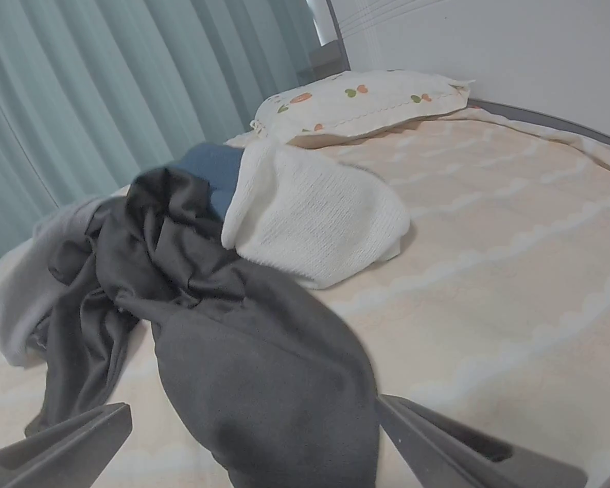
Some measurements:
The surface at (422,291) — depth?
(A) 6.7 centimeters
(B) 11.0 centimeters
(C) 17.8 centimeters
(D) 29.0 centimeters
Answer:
(C)
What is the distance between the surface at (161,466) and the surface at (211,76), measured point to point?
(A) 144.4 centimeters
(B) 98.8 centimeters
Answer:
(A)
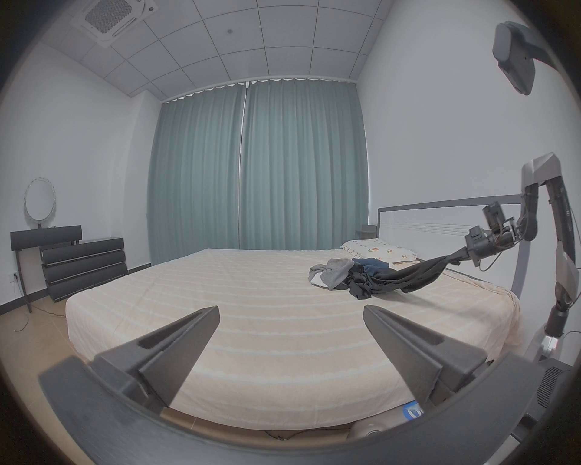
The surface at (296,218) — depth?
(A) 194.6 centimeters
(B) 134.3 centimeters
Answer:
(A)
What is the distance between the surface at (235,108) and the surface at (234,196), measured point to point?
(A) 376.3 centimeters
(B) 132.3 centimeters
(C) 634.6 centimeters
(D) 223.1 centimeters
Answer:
(B)
